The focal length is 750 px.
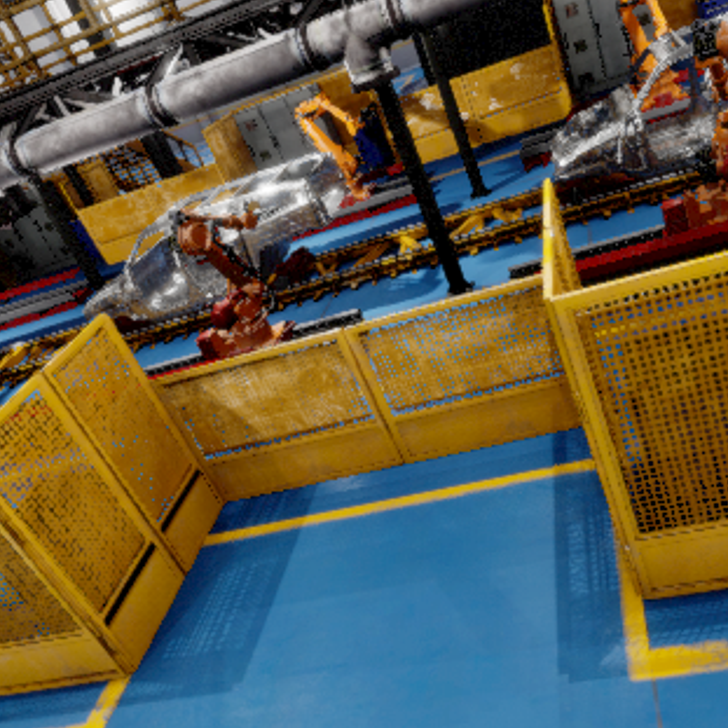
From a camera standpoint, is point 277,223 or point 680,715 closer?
point 680,715

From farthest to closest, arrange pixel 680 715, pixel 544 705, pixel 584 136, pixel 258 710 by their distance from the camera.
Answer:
pixel 584 136 > pixel 258 710 > pixel 544 705 > pixel 680 715

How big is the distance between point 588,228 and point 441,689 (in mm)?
7115

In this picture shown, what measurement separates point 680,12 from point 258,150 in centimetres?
1027

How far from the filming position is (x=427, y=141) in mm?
16435

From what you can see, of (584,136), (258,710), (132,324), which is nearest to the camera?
(258,710)

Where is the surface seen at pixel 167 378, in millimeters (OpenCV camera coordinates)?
(-1752, 126, 7107)

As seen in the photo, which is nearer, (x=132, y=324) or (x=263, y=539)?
(x=263, y=539)

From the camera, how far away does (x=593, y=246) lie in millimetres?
8582

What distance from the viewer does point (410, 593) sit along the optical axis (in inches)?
222

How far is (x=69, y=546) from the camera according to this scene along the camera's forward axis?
233 inches

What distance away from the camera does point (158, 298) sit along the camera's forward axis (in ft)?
43.8

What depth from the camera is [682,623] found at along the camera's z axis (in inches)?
174

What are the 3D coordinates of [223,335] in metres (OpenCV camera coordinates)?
(-1.72, -0.36, 9.73)

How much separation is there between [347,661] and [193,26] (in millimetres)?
7180

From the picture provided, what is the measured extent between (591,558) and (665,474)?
1.24 metres

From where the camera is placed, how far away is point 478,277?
10.1 metres

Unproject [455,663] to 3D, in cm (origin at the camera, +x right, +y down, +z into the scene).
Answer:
(62, 197, 492)

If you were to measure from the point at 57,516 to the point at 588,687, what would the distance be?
4222mm

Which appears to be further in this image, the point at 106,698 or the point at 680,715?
the point at 106,698

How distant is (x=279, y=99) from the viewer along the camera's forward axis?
59.0 feet

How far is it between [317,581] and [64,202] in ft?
59.9

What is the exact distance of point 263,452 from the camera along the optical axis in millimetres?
7388
